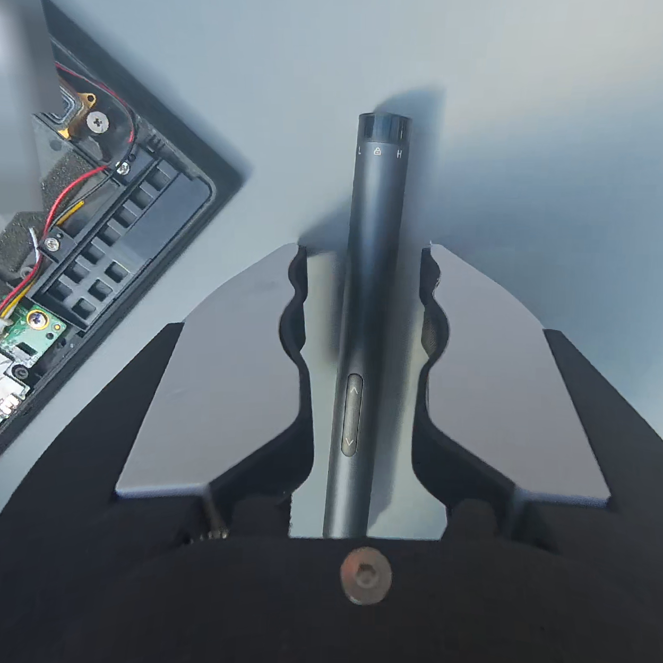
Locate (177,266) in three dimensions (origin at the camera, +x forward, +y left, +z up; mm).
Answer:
(146, 50, 24)

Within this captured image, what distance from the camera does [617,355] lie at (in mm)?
160

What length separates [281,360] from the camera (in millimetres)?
86

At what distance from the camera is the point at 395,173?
0.403 ft

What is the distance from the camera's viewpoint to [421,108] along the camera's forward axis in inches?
5.08

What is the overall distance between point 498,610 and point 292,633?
2.2 centimetres

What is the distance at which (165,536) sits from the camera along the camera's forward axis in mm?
63

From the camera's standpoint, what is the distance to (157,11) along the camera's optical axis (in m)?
0.12

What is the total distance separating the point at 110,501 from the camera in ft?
0.22

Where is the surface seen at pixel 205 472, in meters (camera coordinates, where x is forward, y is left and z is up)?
(0.069, 0.018, -0.020)

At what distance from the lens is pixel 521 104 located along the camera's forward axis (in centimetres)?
12.9

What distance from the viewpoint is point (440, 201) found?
0.458ft

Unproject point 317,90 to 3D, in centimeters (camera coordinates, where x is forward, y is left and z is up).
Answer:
(12.7, 0.4, 7.8)
